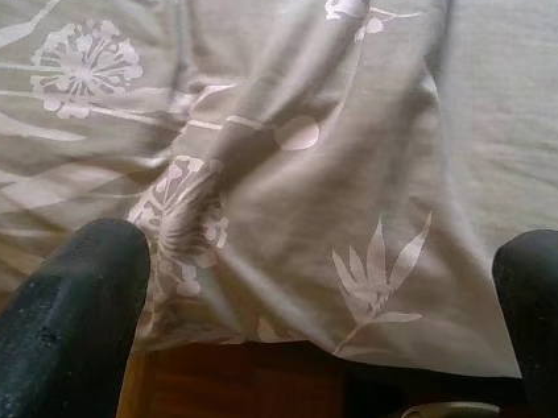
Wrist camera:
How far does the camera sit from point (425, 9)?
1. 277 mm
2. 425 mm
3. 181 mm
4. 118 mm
1. 277 mm

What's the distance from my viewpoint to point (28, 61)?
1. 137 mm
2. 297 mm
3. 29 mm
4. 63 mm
2. 297 mm

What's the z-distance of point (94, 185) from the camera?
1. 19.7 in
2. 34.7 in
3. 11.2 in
3. 11.2 in

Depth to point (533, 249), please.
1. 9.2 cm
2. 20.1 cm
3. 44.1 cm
1. 9.2 cm

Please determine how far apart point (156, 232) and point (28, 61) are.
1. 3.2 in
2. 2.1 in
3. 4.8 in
3. 4.8 in

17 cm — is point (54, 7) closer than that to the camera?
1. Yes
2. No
2. No

